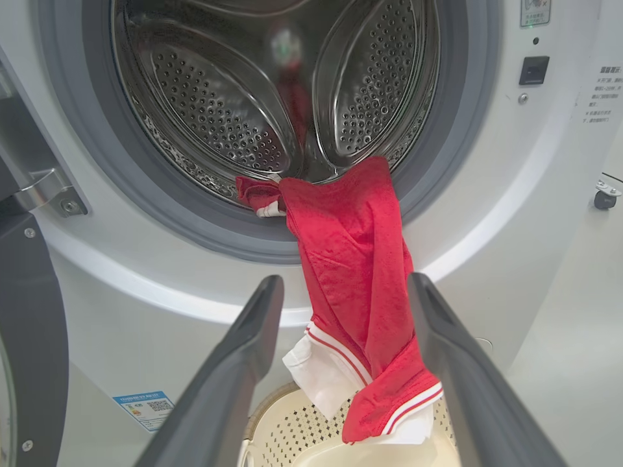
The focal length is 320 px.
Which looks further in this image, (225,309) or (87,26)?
(225,309)

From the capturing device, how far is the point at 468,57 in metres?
0.227

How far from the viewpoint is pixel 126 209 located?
0.282 meters

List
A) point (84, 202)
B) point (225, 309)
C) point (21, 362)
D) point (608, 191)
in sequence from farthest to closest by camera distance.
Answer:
point (608, 191) → point (225, 309) → point (84, 202) → point (21, 362)

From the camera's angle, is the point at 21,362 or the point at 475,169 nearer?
the point at 21,362

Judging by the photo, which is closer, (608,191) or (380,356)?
(380,356)

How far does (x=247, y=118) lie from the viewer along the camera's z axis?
1.953 ft

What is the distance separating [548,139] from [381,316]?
0.216m

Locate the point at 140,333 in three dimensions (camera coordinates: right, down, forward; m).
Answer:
(-0.174, 0.103, 0.333)

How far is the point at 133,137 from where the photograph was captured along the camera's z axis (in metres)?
0.275

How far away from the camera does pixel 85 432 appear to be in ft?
1.644

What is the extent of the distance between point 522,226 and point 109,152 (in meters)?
0.371

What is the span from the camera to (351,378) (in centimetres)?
37.3

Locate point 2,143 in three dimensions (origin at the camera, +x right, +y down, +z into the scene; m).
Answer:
(-0.205, -0.060, 0.222)

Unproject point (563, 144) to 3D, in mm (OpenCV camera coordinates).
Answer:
(218, -77, 252)

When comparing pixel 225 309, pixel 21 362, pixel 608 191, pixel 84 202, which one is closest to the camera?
pixel 21 362

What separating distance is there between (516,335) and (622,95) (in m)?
0.315

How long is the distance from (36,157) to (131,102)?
3.26 inches

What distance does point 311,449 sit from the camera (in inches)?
16.43

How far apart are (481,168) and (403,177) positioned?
7.2cm

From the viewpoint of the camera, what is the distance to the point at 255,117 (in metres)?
0.595

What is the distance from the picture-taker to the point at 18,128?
0.231m

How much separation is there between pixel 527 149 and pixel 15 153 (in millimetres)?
403
